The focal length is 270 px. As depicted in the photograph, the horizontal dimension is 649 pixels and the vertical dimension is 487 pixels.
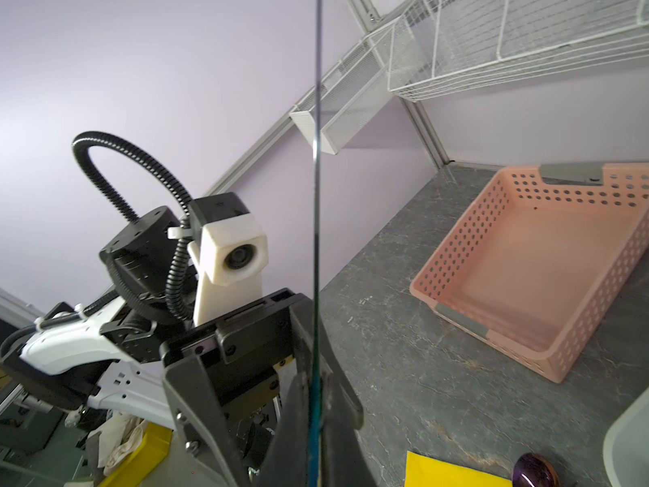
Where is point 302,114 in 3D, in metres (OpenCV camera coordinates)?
(-0.047, -0.257, 0.569)

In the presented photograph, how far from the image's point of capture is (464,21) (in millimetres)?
481

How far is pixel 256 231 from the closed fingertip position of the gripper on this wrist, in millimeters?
86

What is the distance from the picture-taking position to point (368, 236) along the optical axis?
833mm

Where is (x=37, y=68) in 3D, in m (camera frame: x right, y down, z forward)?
(-0.556, -0.316, 0.490)

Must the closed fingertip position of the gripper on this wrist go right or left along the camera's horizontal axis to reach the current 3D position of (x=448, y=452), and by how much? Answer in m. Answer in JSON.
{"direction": "right", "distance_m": 0.170}

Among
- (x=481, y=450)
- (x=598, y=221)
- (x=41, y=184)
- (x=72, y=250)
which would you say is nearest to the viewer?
(x=481, y=450)

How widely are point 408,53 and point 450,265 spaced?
39.7 cm

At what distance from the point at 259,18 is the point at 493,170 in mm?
634

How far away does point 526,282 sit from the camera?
0.453 metres

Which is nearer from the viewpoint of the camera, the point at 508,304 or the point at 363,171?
the point at 508,304

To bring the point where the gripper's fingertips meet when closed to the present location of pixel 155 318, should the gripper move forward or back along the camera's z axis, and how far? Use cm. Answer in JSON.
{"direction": "forward", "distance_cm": 15.5}

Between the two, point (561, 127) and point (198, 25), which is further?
point (198, 25)

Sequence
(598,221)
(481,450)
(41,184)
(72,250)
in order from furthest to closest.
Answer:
(72,250) → (41,184) → (598,221) → (481,450)

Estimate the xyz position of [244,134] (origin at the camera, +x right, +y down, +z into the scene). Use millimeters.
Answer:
(-194, -247, 646)

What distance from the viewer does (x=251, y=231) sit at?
5.97 inches

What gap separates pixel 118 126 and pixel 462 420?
0.802 m

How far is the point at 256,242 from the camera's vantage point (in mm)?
153

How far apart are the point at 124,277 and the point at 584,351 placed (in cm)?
52.1

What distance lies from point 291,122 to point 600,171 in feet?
1.859

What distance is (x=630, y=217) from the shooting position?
41.8cm

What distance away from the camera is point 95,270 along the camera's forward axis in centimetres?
62.8

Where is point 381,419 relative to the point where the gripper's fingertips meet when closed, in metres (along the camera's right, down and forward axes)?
(0.098, 0.221, 0.365)

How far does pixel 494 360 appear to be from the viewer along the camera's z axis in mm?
415

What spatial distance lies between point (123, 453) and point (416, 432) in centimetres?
74.9

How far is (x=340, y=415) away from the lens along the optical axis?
0.070 metres

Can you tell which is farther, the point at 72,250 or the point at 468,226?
the point at 72,250
